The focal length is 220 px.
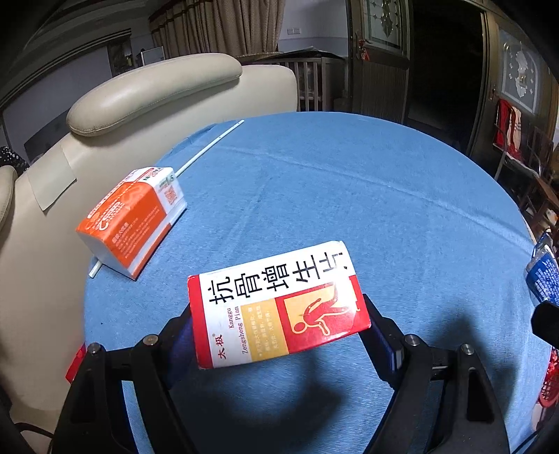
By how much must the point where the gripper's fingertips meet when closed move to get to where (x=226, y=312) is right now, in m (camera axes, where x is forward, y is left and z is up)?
(-0.042, 0.023, 0.003)

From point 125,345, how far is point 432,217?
15.53 inches

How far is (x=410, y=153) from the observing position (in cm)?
37.9

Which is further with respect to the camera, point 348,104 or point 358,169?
point 348,104

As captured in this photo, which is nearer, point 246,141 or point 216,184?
point 216,184

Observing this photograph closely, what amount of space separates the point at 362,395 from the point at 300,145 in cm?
41.9

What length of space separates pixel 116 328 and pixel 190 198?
0.213 m

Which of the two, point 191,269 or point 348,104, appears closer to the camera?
point 191,269

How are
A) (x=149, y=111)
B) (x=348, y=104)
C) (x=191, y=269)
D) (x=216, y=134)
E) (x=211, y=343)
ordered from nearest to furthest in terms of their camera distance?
(x=211, y=343) < (x=191, y=269) < (x=149, y=111) < (x=216, y=134) < (x=348, y=104)

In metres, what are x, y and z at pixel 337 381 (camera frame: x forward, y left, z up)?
(0.131, -0.044, -0.105)

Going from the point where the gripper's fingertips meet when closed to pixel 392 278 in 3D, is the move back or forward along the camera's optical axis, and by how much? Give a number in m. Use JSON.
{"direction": "forward", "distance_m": 0.056}

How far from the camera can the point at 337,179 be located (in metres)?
0.307

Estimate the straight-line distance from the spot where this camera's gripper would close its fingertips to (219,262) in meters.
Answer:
0.106

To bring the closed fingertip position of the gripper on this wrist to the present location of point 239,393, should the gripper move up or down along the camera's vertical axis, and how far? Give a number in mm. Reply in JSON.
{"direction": "down", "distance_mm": 80}

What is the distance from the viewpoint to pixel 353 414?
0.361 ft

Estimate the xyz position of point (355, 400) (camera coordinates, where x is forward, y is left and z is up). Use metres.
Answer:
(0.118, -0.056, -0.117)

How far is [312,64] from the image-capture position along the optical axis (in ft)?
4.717

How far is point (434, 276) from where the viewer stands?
0.181m

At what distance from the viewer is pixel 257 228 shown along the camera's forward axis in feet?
0.807

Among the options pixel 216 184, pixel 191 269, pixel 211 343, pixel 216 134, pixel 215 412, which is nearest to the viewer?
pixel 211 343

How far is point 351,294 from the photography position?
93mm

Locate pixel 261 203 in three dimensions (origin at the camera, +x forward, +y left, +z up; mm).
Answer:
(278, 22, 48)

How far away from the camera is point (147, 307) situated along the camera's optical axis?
18.2cm

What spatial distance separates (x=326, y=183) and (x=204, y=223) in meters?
0.180

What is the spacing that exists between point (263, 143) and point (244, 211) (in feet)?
0.751

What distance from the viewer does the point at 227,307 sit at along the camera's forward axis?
0.295ft

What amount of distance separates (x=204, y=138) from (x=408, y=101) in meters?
2.365
